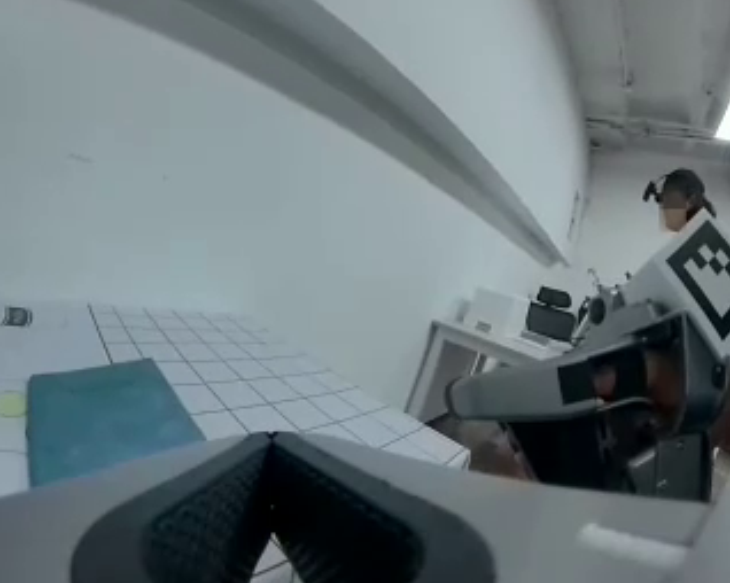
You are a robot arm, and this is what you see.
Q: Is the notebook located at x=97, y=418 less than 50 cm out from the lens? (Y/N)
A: Y
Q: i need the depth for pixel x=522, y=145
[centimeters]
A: About 174.5 cm from the camera.
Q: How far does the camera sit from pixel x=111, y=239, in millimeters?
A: The camera is 534 mm from pixel x=111, y=239.
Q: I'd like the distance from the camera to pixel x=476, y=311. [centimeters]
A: 179.9 cm.
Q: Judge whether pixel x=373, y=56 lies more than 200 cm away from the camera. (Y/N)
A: N
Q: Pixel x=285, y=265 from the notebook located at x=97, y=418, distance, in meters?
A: I get 0.665 m.
